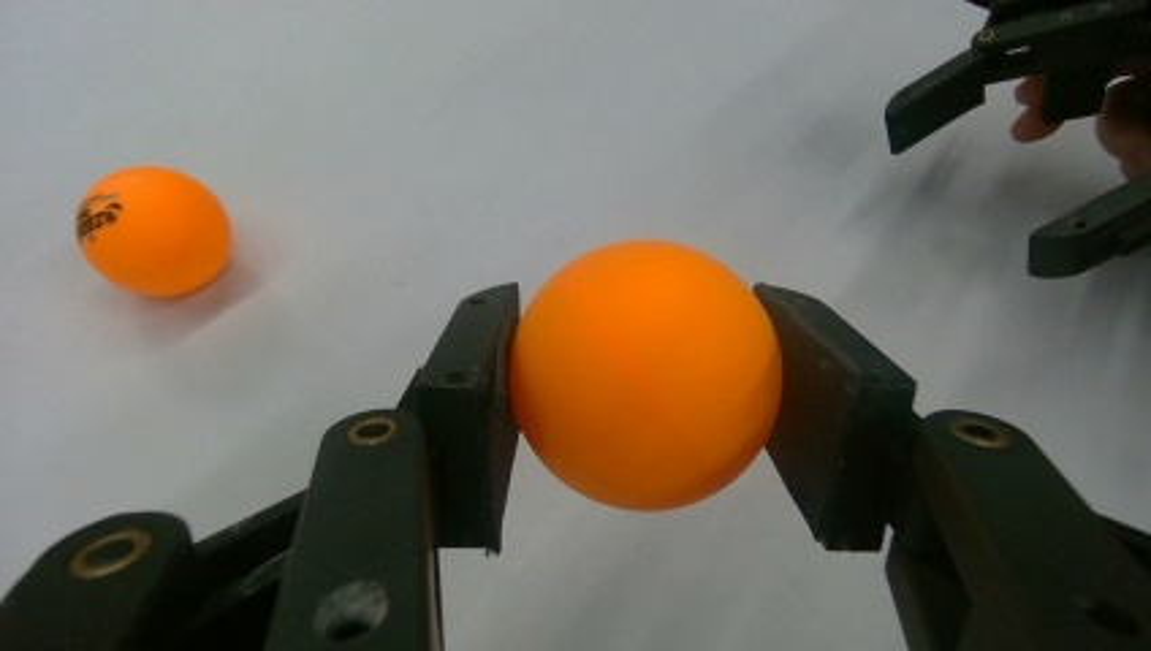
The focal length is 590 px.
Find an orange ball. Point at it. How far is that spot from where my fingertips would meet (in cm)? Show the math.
Where the fingertips would meet: at (628, 336), depth ≈ 11.2 cm
Orange ball: at (153, 231), depth ≈ 17.0 cm
Ahead = object depth - fingertip depth = 17.0 - 11.2 = 5.8 cm
Right of the fingertips ≈ -13.2 cm
Down from the fingertips ≈ -2.9 cm
Distance = √(ahead² + right² + down²) = √(5.8² + (-13.2)² + (-2.9)²) = 14.7 cm
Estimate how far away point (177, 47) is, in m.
0.27
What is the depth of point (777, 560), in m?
0.17
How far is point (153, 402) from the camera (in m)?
0.17
